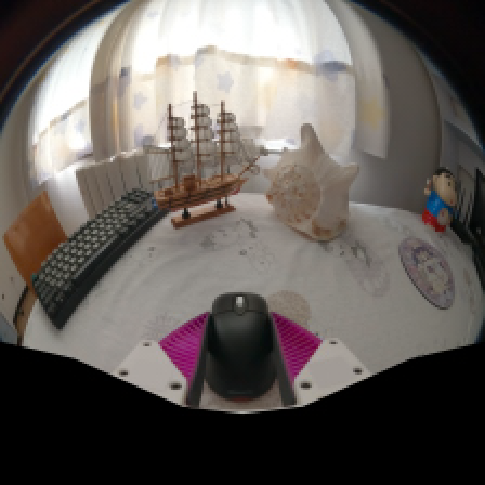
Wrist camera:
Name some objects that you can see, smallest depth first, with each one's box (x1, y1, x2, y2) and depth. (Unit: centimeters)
1. white conch shell: [264, 123, 359, 240]; 30.6 cm
2. wooden model sailing ship: [143, 93, 260, 227]; 32.0 cm
3. white radiator: [76, 149, 152, 219]; 61.9 cm

